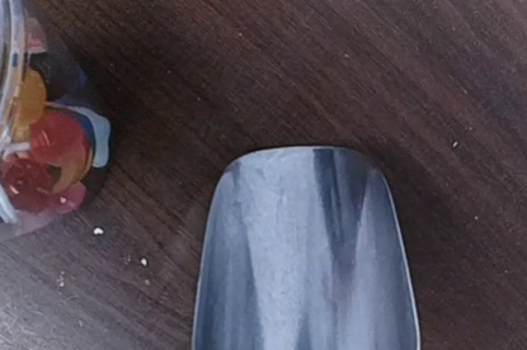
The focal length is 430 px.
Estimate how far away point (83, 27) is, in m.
0.141
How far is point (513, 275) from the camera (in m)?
0.213
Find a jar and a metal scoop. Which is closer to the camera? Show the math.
Jar: at (0, 145), depth ≈ 5.6 cm
Metal scoop: at (305, 341), depth ≈ 11.7 cm
Depths: 5.6 < 11.7
Closer: jar
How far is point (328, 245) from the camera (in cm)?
13.2
